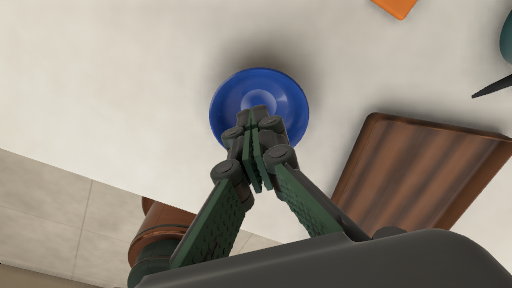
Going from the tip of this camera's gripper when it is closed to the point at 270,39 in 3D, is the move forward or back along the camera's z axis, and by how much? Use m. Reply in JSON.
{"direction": "forward", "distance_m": 0.085}

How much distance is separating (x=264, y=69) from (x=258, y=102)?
61mm

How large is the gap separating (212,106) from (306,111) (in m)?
0.101

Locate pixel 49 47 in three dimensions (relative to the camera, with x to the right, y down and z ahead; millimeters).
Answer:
(-229, -107, 255)

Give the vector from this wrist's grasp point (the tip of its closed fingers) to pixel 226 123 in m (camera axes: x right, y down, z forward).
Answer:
(-0.036, -0.015, 0.112)

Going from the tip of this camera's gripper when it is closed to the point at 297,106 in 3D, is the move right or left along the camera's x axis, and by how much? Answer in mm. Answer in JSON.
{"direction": "right", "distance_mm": 48}

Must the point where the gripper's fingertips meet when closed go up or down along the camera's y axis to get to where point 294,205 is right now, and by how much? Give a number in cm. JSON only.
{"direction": "down", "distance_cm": 3.6}

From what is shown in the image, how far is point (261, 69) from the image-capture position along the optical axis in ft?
0.739

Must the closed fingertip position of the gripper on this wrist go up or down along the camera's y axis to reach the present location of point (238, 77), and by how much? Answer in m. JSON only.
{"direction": "up", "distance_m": 0.060}

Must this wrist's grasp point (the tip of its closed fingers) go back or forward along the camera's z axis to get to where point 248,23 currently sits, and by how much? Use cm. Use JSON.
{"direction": "forward", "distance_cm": 7.7}

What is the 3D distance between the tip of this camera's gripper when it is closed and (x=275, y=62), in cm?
13.1

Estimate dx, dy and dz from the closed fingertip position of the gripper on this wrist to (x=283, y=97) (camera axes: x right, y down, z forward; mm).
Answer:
(33, -46, 104)

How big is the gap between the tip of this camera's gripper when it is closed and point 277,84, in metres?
0.114

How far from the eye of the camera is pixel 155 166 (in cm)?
33.4

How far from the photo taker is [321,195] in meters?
0.088

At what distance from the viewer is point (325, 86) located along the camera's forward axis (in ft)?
0.923

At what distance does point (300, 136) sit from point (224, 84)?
10.2 cm

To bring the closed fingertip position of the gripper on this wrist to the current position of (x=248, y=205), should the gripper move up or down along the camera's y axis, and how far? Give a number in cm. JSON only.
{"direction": "down", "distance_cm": 4.2}

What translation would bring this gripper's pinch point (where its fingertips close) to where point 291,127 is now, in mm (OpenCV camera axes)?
(43, -10, 111)

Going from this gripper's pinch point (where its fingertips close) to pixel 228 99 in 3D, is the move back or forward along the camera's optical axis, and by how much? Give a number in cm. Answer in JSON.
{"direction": "forward", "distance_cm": 10.2}
